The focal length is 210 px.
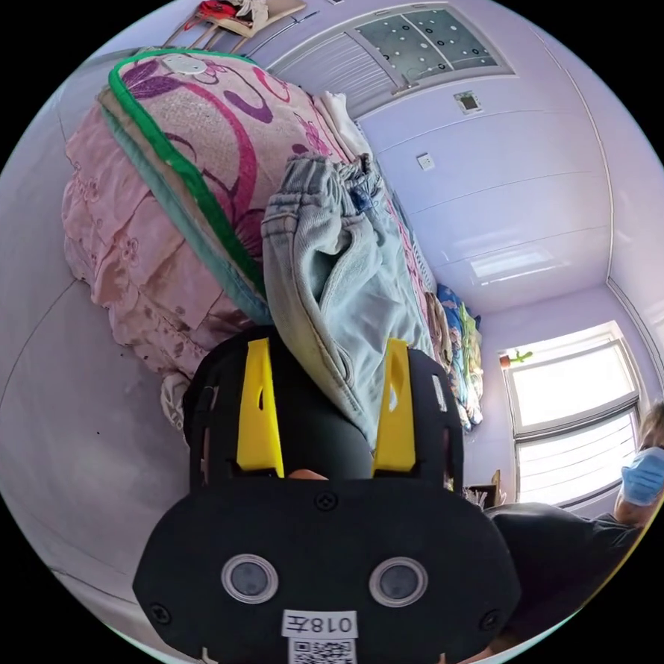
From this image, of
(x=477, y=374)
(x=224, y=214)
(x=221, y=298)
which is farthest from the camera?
(x=477, y=374)

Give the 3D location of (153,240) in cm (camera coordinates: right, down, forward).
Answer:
(-27.2, -14.1, 23.2)

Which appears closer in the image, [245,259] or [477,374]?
[245,259]

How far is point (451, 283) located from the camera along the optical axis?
8.077ft

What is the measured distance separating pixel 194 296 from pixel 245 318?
0.319ft

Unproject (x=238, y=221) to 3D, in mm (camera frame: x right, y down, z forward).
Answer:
(-123, -146, 238)

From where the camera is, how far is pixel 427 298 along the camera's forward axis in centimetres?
148.9

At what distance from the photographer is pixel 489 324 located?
245.5cm

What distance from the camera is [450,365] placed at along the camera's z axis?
151.6cm

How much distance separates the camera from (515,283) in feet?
6.95

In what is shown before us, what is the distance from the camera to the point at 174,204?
0.20 metres

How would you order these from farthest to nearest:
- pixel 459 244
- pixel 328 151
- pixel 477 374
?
pixel 459 244
pixel 477 374
pixel 328 151

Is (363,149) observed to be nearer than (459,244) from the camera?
Yes

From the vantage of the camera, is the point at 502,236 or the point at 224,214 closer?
the point at 224,214

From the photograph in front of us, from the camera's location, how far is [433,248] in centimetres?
221.8

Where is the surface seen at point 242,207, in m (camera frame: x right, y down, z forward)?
(-0.118, -0.166, 0.237)

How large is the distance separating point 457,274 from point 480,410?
1.67 metres

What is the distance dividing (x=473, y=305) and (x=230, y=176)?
3178 mm

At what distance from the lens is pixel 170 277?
280 mm

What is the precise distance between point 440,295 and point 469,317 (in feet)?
1.56

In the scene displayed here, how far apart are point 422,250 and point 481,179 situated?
1.09 m

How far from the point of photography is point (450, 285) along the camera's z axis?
249.1 centimetres

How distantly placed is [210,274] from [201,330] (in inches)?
5.45
